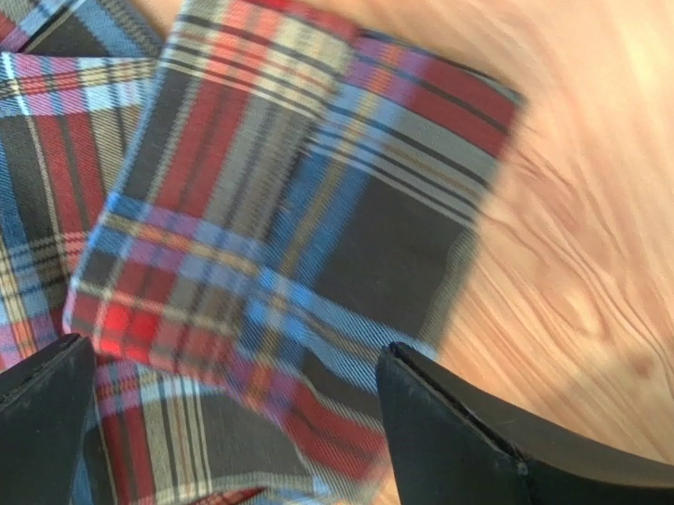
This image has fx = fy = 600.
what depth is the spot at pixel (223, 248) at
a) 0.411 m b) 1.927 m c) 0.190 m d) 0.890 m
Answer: c
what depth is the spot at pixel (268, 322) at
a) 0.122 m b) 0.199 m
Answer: b
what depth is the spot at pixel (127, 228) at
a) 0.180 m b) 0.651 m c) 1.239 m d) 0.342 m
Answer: a
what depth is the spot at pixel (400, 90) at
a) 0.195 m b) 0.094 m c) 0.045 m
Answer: a
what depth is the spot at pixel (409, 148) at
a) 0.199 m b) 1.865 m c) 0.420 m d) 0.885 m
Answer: a
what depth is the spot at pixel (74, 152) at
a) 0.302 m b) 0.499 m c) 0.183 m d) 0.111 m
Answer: c
